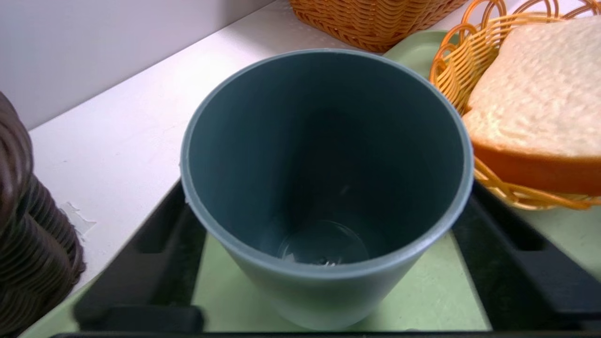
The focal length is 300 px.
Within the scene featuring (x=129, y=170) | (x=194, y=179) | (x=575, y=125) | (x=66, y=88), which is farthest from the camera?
(x=66, y=88)

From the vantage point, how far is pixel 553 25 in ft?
0.63

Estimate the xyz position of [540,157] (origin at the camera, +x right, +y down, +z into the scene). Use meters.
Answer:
(0.101, -0.006, 0.126)

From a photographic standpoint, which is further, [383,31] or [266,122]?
[383,31]

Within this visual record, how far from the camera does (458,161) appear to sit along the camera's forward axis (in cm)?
7.2

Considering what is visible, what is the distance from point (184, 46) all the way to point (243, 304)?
0.26m

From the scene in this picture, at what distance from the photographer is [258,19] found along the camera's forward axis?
12.81 inches

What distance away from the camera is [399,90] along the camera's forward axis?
91 mm

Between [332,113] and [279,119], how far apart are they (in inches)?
0.75

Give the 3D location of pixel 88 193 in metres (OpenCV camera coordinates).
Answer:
(-0.145, 0.015, 0.206)

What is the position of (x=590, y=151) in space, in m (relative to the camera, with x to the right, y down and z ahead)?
(0.113, -0.007, 0.116)

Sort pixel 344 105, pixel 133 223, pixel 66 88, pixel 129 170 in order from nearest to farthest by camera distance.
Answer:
pixel 344 105
pixel 133 223
pixel 129 170
pixel 66 88

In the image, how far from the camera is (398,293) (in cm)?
15.2

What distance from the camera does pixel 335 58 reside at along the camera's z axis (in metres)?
0.09

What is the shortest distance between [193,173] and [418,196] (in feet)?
0.23

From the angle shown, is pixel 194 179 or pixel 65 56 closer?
pixel 194 179

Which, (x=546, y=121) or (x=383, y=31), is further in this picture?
(x=383, y=31)

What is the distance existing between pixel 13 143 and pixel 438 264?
185mm

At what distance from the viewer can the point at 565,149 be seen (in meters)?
0.12

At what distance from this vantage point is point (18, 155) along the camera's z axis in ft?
0.30

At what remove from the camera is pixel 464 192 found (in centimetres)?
6.4

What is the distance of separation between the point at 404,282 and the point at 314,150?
0.09 meters

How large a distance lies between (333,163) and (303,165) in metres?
0.01
